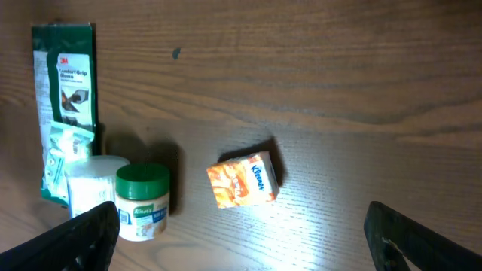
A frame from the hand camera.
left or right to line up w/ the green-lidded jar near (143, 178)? left
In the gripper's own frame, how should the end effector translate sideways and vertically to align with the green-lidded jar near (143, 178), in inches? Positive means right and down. -4.6, 4.0
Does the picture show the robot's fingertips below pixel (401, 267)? no
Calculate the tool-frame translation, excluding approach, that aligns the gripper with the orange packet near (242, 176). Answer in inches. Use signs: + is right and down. 0.1, 3.2
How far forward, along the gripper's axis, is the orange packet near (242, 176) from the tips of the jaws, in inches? 6.0
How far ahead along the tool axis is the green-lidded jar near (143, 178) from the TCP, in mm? 176
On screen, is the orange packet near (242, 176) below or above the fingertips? above
